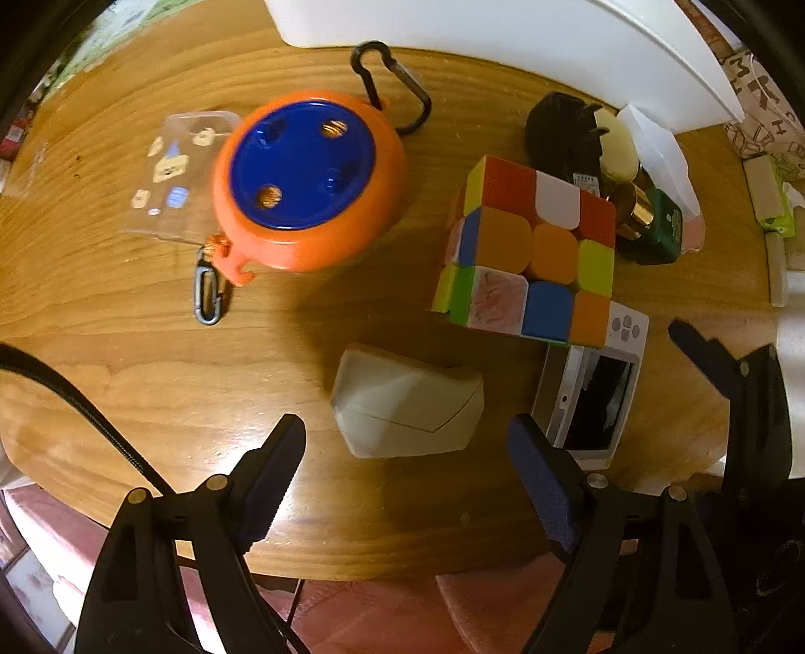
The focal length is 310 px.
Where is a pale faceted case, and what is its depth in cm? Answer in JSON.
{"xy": [408, 400], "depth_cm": 12.0}
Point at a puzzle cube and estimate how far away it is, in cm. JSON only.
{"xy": [529, 252], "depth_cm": 8.6}
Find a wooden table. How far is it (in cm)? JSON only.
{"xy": [151, 362], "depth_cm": 12.7}
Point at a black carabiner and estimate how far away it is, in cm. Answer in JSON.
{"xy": [393, 81], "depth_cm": 12.6}
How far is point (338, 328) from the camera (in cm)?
13.8
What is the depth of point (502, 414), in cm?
15.3
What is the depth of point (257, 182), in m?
0.085
